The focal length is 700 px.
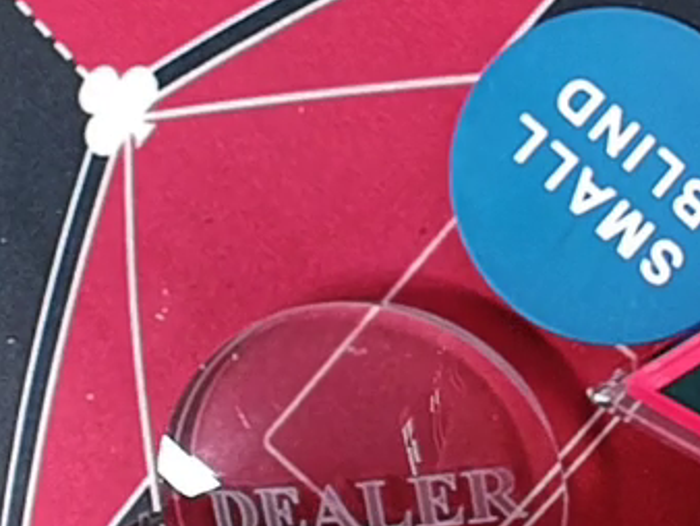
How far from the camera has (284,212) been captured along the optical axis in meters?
0.107

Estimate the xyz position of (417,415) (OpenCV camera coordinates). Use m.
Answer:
(0.010, 0.022, 0.102)

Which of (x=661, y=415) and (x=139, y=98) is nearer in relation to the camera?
(x=661, y=415)

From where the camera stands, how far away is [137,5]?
0.376 ft

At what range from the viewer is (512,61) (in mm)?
97

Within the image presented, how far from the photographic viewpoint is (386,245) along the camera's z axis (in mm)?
104

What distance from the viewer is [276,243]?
4.23 inches

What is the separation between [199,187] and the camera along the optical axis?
11.1cm

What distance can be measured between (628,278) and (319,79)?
55mm

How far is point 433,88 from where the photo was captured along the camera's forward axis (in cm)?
10.2

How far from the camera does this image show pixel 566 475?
0.097 metres

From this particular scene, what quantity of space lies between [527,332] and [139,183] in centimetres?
6.6

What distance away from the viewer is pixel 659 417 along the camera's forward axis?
0.093m

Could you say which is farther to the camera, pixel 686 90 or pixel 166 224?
pixel 166 224

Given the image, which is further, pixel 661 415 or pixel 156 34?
pixel 156 34

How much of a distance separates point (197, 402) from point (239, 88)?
0.050 meters

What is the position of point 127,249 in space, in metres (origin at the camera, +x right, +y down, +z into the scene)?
(-0.037, -0.002, 0.114)

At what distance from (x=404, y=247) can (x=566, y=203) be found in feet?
0.080

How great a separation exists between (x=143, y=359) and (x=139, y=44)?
53mm

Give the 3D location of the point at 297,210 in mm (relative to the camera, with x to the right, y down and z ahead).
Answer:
(-8, -8, 107)

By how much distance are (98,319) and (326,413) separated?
0.138 ft
